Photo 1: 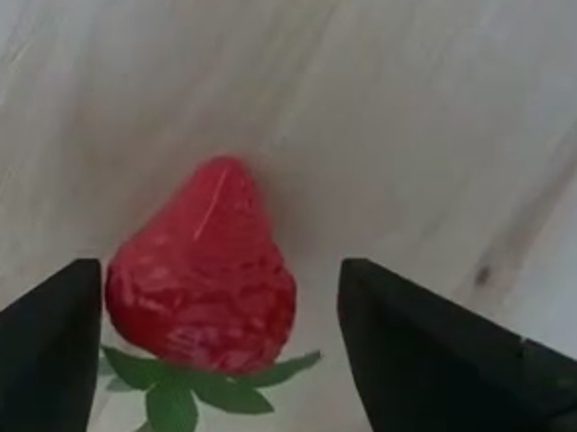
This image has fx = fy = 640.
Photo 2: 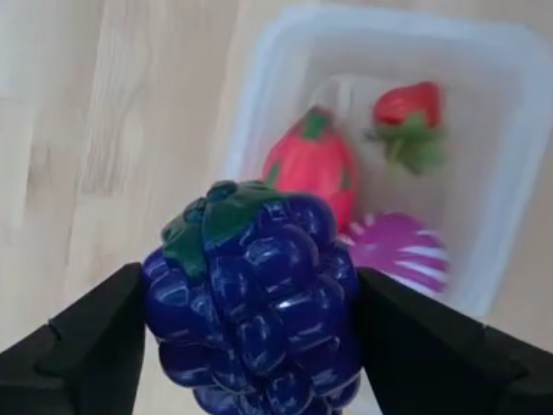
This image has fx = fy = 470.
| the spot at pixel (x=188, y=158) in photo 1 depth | 11.3 cm |
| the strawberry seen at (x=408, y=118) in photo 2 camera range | 21.5 cm |
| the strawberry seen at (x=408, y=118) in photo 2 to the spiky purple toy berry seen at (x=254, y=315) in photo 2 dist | 15.1 cm |
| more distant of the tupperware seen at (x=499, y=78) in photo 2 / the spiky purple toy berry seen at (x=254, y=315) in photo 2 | The tupperware |
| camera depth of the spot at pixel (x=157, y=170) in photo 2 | 29.1 cm |
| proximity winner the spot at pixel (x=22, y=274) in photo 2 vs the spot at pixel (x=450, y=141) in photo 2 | The spot at pixel (x=450, y=141) in photo 2 |
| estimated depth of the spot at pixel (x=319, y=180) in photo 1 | 11.7 cm |
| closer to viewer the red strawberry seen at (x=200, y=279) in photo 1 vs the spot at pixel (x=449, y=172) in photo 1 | The red strawberry seen at (x=200, y=279) in photo 1 |
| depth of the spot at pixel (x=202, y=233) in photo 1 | 10.0 cm |
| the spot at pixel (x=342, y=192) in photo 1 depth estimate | 11.8 cm |
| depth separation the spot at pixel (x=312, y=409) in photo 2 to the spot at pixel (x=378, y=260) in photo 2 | 11.5 cm |
